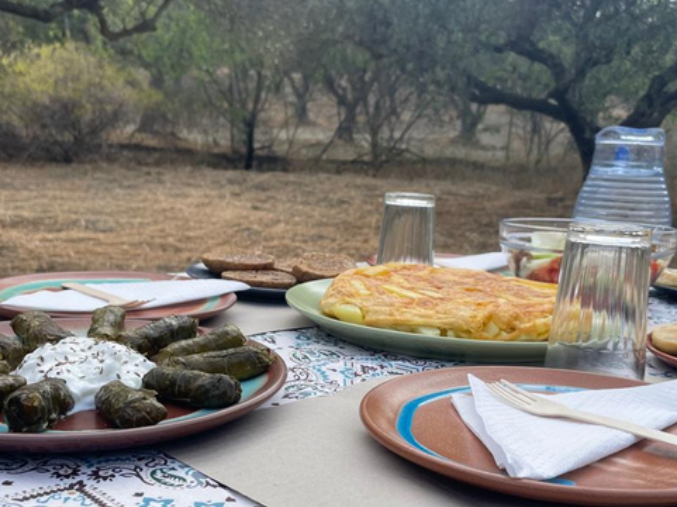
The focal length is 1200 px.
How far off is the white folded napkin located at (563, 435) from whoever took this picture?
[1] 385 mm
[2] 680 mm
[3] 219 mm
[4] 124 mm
[2]
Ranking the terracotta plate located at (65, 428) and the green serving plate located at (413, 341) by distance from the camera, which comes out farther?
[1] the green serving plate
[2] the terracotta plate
[1]
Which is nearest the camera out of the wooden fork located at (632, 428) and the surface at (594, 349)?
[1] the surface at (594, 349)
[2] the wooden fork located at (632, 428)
[2]
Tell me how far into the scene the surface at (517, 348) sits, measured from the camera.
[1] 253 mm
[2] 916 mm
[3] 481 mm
[2]
